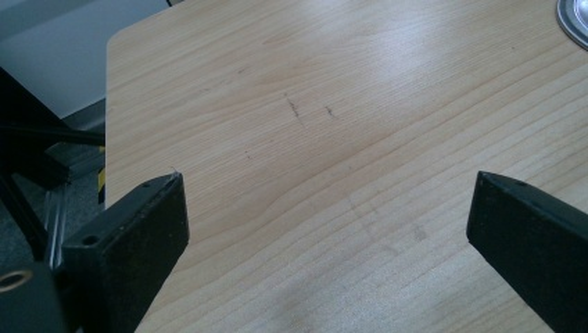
distance between point (488, 208) and point (348, 264) (cm): 8.2
distance from camera to point (559, 174) (cm): 15.2
range point (559, 174) to point (289, 97) (cm): 17.0
measured depth of point (311, 97) (cm): 22.5
farther item, point (488, 208) vs point (436, 182): point (436, 182)
camera distance difference point (289, 97) vs point (555, 169) (cm): 7.8
depth to point (348, 264) (cm): 15.3
point-to-point distance point (555, 169)–point (311, 97) (cm): 15.1
